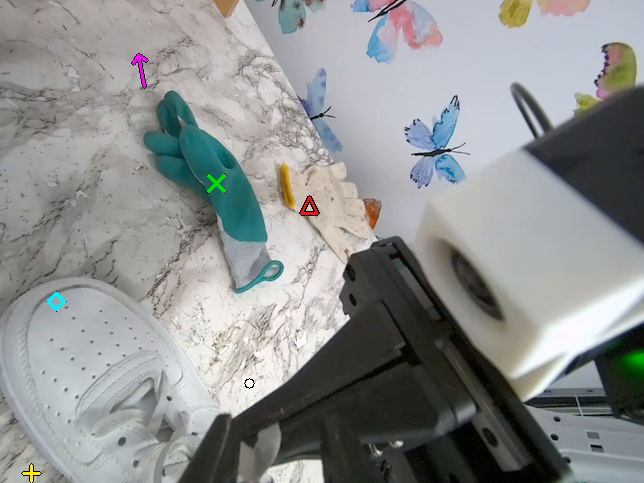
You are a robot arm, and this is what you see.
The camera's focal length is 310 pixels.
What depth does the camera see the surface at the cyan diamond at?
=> Roughly 16.1 cm.
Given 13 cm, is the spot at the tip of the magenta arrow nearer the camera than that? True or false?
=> False
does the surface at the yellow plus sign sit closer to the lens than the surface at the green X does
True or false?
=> True
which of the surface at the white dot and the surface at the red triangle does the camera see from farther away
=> The surface at the red triangle, it's more distant.
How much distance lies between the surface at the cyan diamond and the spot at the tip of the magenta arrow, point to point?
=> Roughly 27.3 cm in a straight line.
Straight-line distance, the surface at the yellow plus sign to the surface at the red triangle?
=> ~38.5 cm
